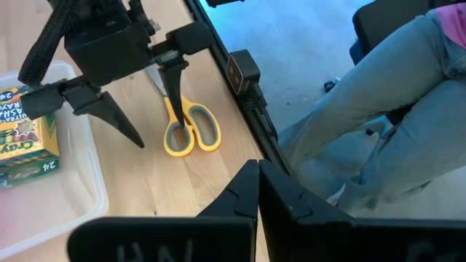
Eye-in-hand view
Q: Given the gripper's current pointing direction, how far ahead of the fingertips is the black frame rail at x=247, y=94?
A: 23.3 cm
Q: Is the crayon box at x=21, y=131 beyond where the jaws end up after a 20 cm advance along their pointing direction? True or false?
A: false
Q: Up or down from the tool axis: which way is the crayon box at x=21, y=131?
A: down
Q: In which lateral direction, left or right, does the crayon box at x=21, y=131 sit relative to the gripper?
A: left
